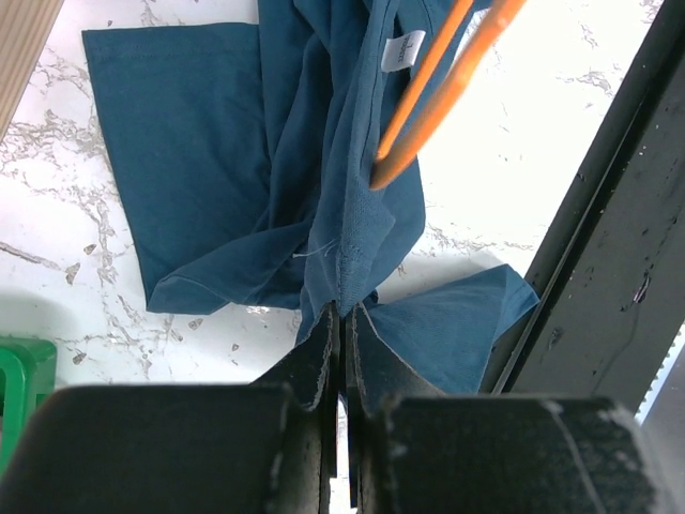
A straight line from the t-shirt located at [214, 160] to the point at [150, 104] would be 57mm long.
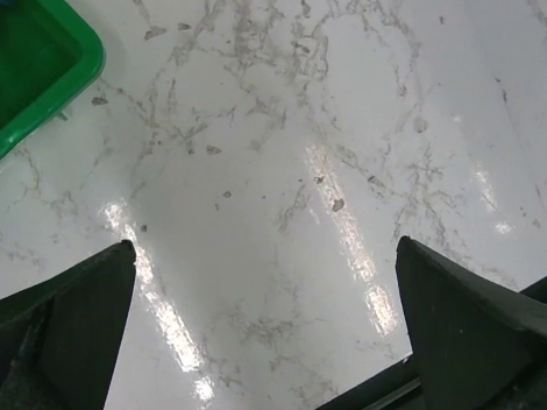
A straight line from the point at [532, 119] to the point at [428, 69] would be 105mm long.
